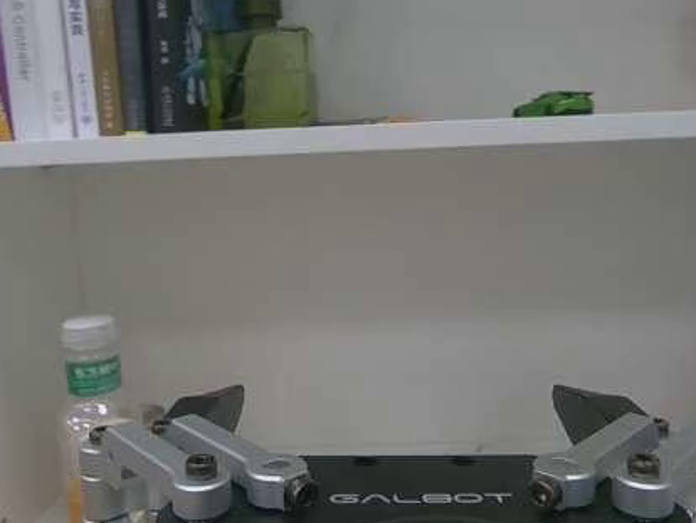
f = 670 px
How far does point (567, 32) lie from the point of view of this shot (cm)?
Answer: 66.6cm
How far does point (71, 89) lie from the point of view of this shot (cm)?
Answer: 51.8cm
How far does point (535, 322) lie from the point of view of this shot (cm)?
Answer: 71.8cm
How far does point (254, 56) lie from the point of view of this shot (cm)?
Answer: 56.8cm
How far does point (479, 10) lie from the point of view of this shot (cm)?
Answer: 66.7cm
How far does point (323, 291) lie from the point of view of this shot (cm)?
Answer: 72.6cm
